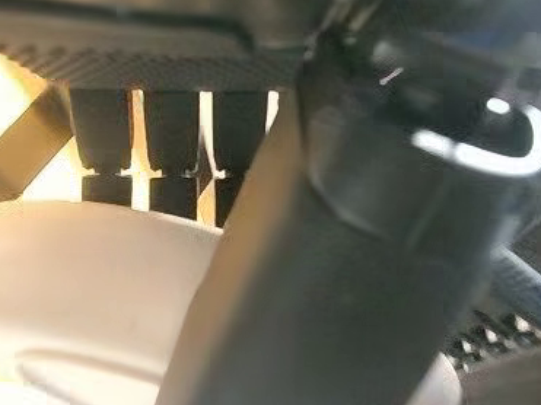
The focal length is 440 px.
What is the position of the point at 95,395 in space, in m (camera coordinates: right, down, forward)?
(-0.048, 0.052, 0.115)

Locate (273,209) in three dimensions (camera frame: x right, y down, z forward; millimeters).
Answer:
(0, 1, 61)

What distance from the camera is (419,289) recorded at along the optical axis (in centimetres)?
6.2

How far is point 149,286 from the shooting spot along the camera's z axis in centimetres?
9.1

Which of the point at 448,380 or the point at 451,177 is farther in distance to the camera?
the point at 448,380

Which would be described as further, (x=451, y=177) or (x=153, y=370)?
(x=153, y=370)

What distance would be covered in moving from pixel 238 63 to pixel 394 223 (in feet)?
0.104

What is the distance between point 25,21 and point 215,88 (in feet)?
0.112

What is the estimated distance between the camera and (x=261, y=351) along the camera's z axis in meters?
0.068

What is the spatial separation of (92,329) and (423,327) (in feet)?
0.220

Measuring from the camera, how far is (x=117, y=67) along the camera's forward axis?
70 millimetres

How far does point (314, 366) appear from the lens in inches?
2.70

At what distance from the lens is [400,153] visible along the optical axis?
0.175ft

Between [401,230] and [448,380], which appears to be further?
[448,380]

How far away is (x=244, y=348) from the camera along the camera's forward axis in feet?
0.223

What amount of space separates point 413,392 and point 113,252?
63 mm

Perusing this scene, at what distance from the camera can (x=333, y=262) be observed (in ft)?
0.197

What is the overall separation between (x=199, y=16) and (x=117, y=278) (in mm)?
60

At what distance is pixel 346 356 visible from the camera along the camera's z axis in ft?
0.223

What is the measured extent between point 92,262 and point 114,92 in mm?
40

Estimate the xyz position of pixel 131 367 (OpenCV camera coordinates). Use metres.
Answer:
(-0.030, 0.036, 0.093)
